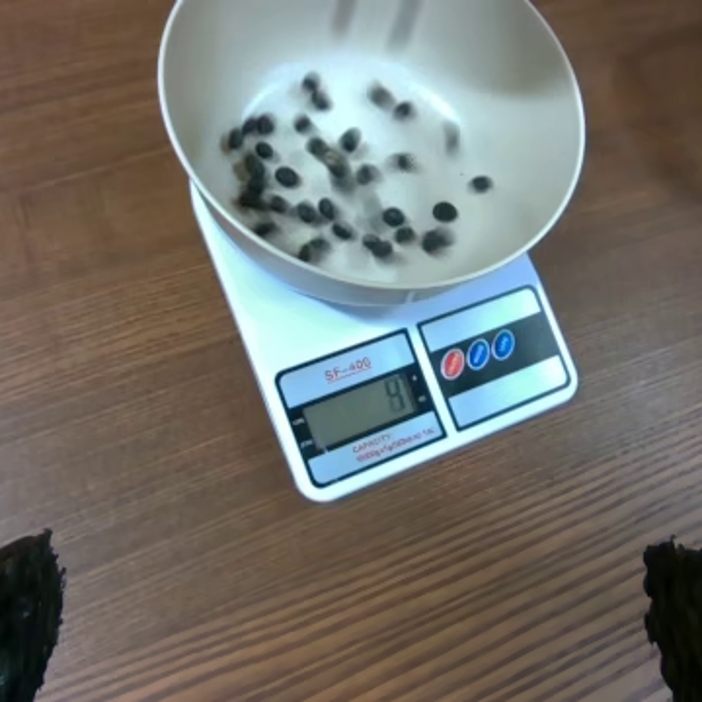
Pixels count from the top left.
[request] Determine whether the gripper is lined up with the white scale at (408,379) to a tolerance of 4 cm. Return a boolean.
[reply] False
[request] How far from the tips of my gripper is the grey display at (373,406)? Report lengths in cm.
[reply] About 19.8 cm from the grey display at (373,406).
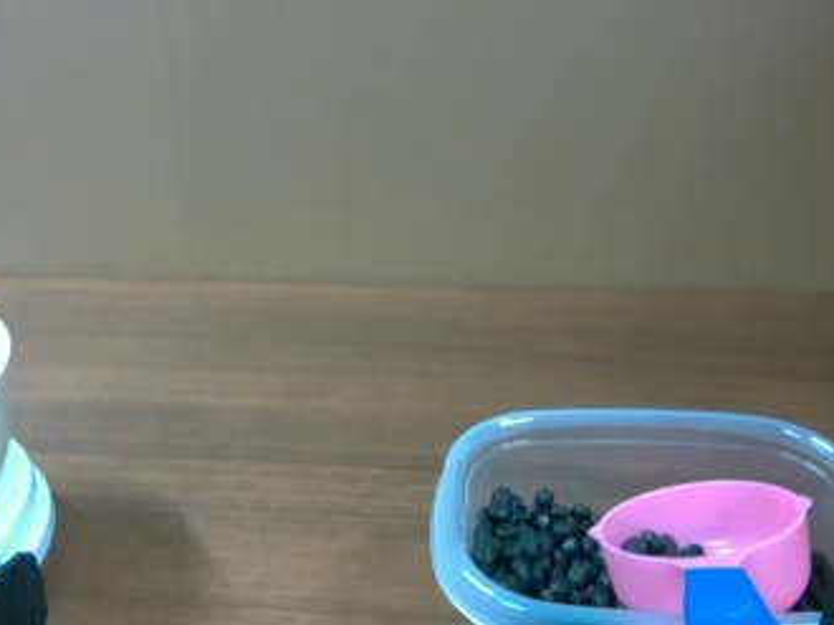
[request] How far from the tips of my gripper is the pink scoop at (741,517)? Report lengths in cm.
[reply] About 25.9 cm from the pink scoop at (741,517).
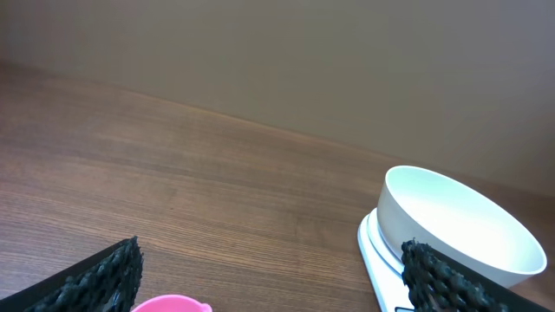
[request] How far from the tips of my gripper is the white scale at (384,264)? Report lengths in cm.
[reply] About 26.5 cm from the white scale at (384,264).
